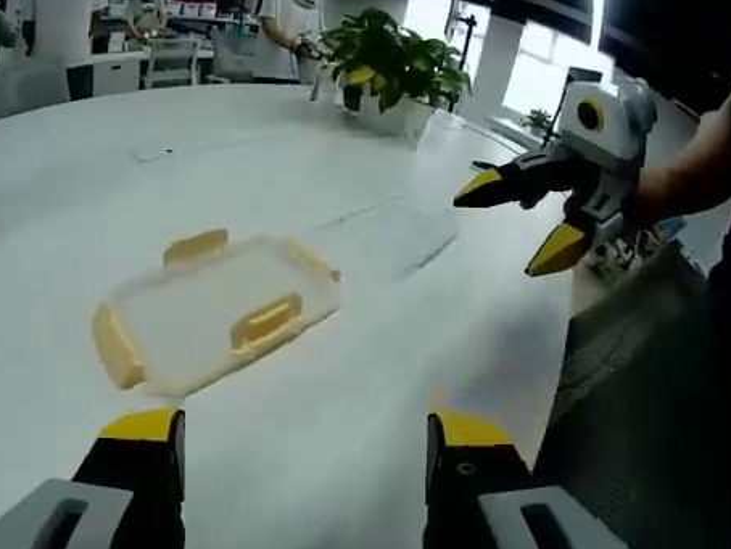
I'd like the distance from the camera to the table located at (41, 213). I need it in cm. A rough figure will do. 25 centimetres
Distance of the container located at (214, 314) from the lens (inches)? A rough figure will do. 9 inches
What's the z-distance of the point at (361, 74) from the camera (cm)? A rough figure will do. 71 centimetres
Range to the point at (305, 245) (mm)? 340 millimetres
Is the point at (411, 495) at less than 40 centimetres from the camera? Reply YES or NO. YES
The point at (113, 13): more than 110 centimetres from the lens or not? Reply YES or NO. YES
